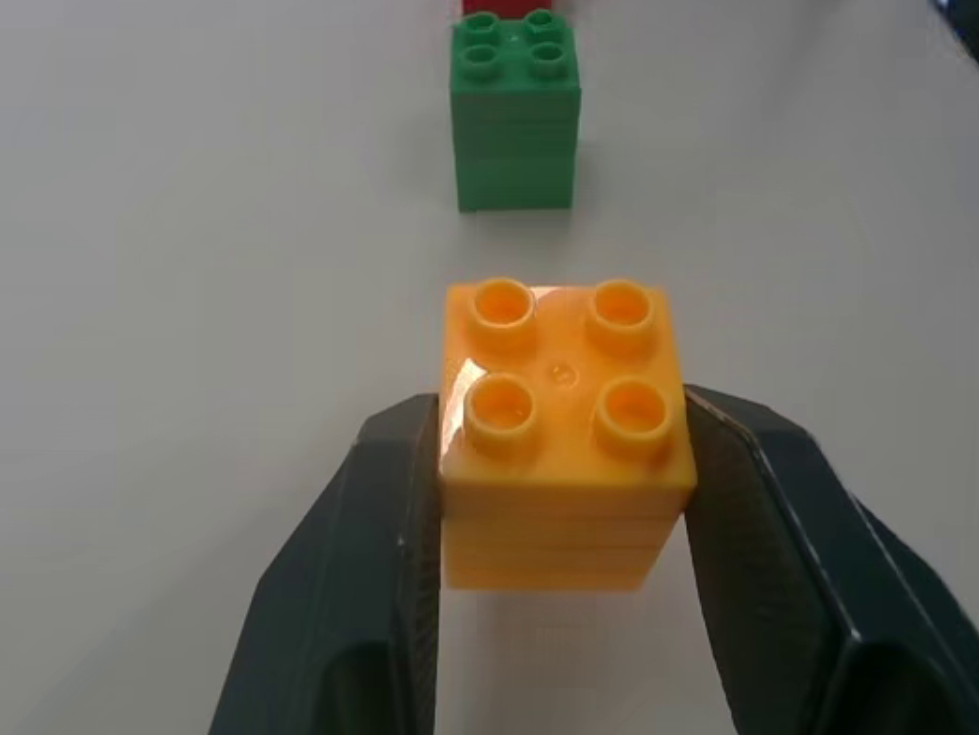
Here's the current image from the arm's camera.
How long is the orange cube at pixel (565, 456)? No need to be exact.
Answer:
4 cm
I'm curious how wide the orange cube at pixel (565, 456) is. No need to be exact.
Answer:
3 cm
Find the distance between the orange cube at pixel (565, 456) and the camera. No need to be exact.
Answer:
9 cm
